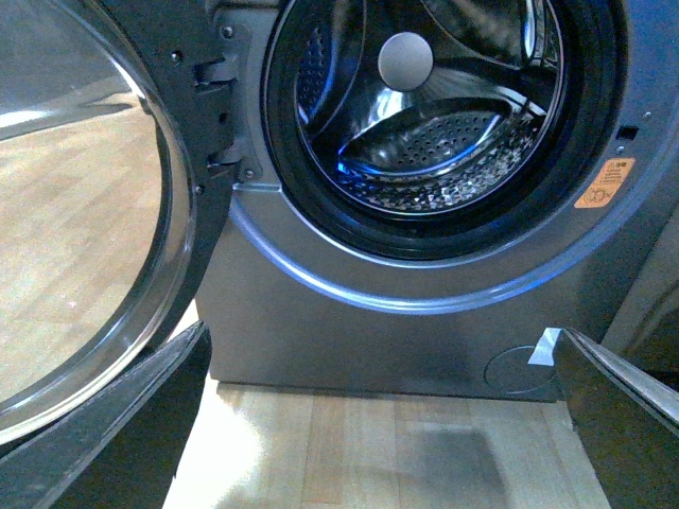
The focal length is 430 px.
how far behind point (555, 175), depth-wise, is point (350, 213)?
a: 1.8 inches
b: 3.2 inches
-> b
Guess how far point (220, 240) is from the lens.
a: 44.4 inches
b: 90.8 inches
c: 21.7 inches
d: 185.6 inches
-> c
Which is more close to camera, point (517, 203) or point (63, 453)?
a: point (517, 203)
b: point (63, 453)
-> b
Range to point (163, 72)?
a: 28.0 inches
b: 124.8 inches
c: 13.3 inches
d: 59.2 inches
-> c
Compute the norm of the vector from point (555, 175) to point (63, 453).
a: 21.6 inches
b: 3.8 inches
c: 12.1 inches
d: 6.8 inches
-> a
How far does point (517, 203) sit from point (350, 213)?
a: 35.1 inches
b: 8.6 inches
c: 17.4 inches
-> b
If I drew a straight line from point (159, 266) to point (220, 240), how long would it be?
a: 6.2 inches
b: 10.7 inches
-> a
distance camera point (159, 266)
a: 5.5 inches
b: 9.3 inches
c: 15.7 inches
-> c
